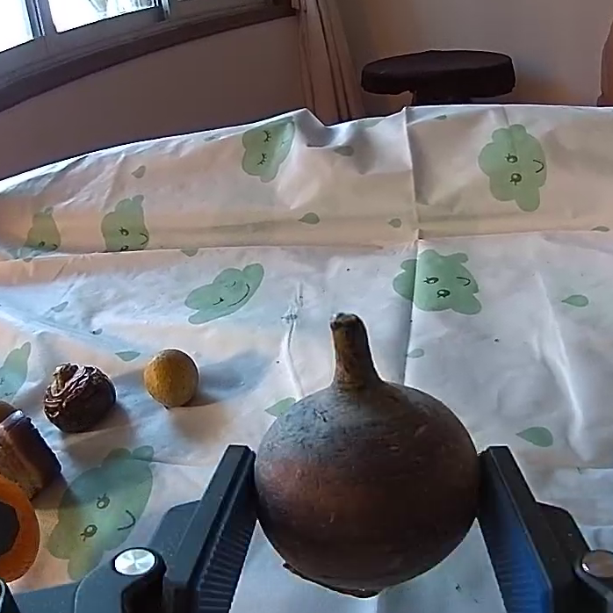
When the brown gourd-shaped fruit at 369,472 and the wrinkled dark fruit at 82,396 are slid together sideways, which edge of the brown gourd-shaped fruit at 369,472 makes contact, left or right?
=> left
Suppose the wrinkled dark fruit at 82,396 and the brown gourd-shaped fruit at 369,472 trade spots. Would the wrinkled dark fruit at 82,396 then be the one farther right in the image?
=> yes
